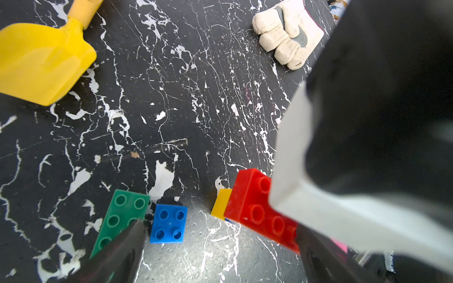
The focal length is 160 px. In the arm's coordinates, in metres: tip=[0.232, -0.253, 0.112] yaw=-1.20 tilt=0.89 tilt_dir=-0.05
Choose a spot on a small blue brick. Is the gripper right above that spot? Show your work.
Small blue brick: at (169, 224)
Spot straight below the gripper: (187, 214)
Error right in the image ≈ -0.017 m
Error up in the image ≈ -0.008 m
Image right, in the arm's axes = (cos(yaw), sin(yaw)) = (cos(-1.20), sin(-1.20)) = (0.362, -0.932)
Image up, in the arm's axes = (-sin(yaw), cos(yaw)) = (0.932, 0.362)
Move = error right * image right + error up * image up = -0.017 * (0.362, -0.932) + (-0.008) * (0.932, 0.362) = (-0.014, 0.013) m
New position = tip + move = (0.232, -0.253) + (-0.014, 0.013) = (0.218, -0.240) m
Length of the move = sqrt((-0.014)^2 + 0.013^2) = 0.019 m
Lined up (within 0.02 m)? 0.019 < 0.02, so yes
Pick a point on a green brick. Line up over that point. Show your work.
Green brick: at (128, 206)
Spot straight below the gripper: (187, 214)
Error right in the image ≈ -0.054 m
Error up in the image ≈ 0.008 m
Image right, in the arm's axes = (cos(yaw), sin(yaw)) = (cos(-1.20), sin(-1.20)) = (0.362, -0.932)
Image up, in the arm's axes = (-sin(yaw), cos(yaw)) = (0.932, 0.362)
Move = error right * image right + error up * image up = -0.054 * (0.362, -0.932) + 0.008 * (0.932, 0.362) = (-0.012, 0.053) m
New position = tip + move = (0.232, -0.253) + (-0.012, 0.053) = (0.220, -0.200) m
Length of the move = sqrt((-0.012)^2 + 0.053^2) = 0.054 m
Lined up before the move (within 0.02 m)? 0.054 >= 0.02, so no
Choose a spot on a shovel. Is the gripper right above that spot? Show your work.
Shovel: at (46, 55)
Spot straight below the gripper: (187, 214)
Error right in the image ≈ -0.148 m
Error up in the image ≈ 0.142 m
Image right, in the arm's axes = (cos(yaw), sin(yaw)) = (cos(-1.20), sin(-1.20)) = (0.362, -0.932)
Image up, in the arm's axes = (-sin(yaw), cos(yaw)) = (0.932, 0.362)
Move = error right * image right + error up * image up = -0.148 * (0.362, -0.932) + 0.142 * (0.932, 0.362) = (0.079, 0.189) m
New position = tip + move = (0.232, -0.253) + (0.079, 0.189) = (0.311, -0.064) m
Length of the move = sqrt(0.079^2 + 0.189^2) = 0.205 m
Lined up (within 0.02 m)? 0.205 >= 0.02, so no
